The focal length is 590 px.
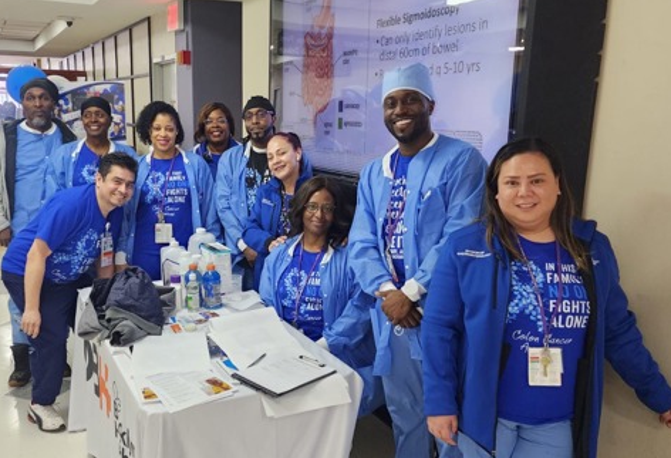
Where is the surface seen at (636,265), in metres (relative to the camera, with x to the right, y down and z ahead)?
(0.91, 0.11, 1.88)

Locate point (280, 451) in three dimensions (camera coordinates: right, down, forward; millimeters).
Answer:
(-163, 656, 1713)

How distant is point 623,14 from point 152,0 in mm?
5175

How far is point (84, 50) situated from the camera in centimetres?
1053

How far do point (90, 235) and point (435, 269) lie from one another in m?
1.48

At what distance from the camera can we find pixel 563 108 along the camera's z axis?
6.51 feet

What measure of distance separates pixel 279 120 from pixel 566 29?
230 cm

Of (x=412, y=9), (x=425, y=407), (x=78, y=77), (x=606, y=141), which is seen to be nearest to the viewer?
(x=425, y=407)

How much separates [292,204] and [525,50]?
104 cm

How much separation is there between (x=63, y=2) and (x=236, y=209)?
4647 millimetres

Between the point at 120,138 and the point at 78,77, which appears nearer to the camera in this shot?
the point at 120,138

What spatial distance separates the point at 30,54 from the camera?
11728mm

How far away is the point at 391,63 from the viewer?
2817mm

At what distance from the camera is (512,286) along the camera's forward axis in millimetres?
1532

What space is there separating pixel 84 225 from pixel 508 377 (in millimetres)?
1683

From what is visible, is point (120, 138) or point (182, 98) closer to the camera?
point (182, 98)

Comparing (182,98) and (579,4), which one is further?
(182,98)

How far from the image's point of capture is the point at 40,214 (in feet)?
7.58

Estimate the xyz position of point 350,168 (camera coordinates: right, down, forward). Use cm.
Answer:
(7, -32, 318)

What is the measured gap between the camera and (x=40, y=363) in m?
2.56

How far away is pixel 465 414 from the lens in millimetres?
1588

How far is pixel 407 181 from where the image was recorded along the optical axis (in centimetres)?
205

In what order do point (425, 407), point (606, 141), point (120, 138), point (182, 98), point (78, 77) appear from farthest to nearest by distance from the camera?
point (78, 77)
point (120, 138)
point (182, 98)
point (606, 141)
point (425, 407)
